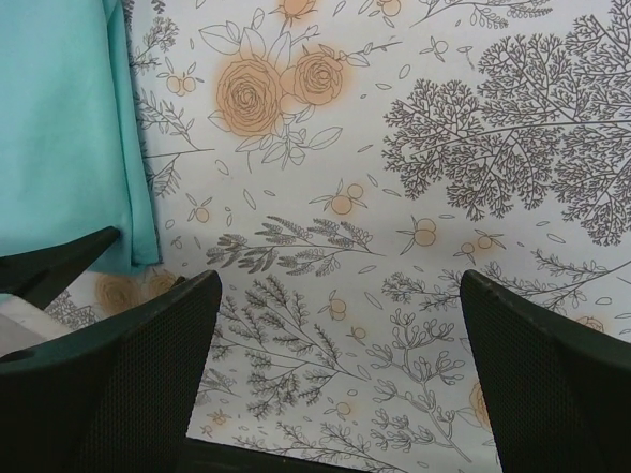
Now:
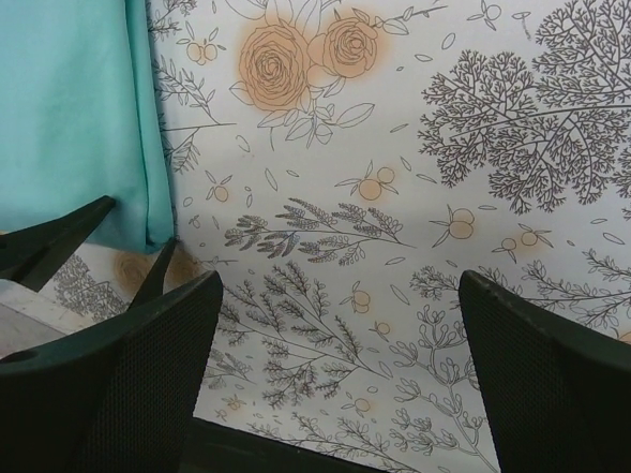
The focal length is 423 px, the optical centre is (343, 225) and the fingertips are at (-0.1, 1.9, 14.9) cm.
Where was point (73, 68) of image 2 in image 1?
[57, 102]
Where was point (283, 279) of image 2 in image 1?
[263, 292]
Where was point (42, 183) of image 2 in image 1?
[26, 212]
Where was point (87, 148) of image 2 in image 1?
[71, 177]
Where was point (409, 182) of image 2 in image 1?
[376, 197]
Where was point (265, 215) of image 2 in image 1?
[244, 232]
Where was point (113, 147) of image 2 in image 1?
[98, 176]
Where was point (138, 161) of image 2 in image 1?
[122, 188]
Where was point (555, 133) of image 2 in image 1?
[500, 149]
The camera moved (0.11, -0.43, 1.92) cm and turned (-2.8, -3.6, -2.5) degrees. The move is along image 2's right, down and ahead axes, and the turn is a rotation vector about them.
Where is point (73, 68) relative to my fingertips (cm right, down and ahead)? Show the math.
In image 1: (57, 102)
Lens distortion: small
Corrected for the turn = (57, 102) rotated by (2.8, 3.6, 2.5) degrees = (96, 73)
Shift in x = 96 − 73 = 23 px
Pixels from centre = 96 − 343 = -247 px
Depth = (focal length × move right − pixels from centre × move ahead) ÷ shift = (423 × 0.11 − (-247) × 1.92) ÷ 23 = (46.53 − (-474.24)) ÷ 23 = 520.77 ÷ 23 = 22.6 cm
Right of the camera ≈ -14.7 cm
Down from the camera ≈ -8.6 cm
Offset = (right, down, depth) − fingertips = (-14.7, -8.6, 22.6) − (-0.1, 1.9, 14.9) = (-14.6, -10.5, 7.7) cm
Between the fingers? no
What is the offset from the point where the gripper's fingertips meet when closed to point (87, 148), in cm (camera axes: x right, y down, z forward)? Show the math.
In image 1: (71, 177)
Lens distortion: small
Corrected for the turn = (71, 177) rotated by (2.8, 3.6, 2.5) degrees = (108, 147)
Shift in x = 108 − 87 = 21 px
Pixels from centre = 108 − 343 = -235 px
Depth = (focal length × move right − pixels from centre × move ahead) ÷ shift = (423 × 0.11 − (-235) × 1.92) ÷ 21 = (46.53 − (-451.2)) ÷ 21 = 497.73 ÷ 21 = 23.7 cm
Right of the camera ≈ -14.5 cm
Down from the camera ≈ -4.4 cm
Offset = (right, down, depth) − fingertips = (-14.5, -4.4, 23.7) − (-0.1, 1.9, 14.9) = (-14.4, -6.3, 8.8) cm
Between the fingers? no
